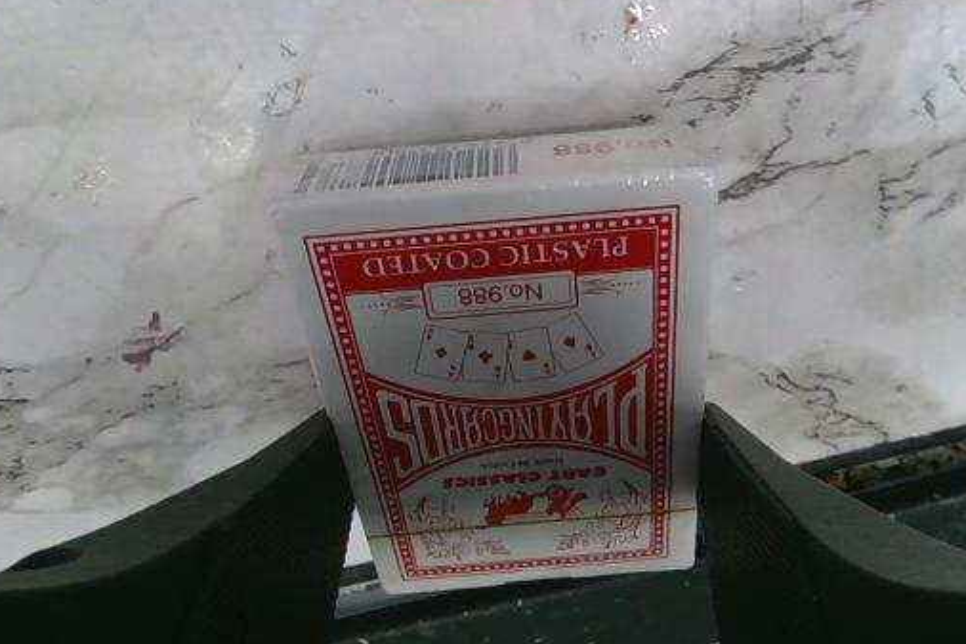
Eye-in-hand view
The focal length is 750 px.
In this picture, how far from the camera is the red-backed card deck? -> 11.5 centimeters.
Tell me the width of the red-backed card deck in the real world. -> 6.4 centimeters.
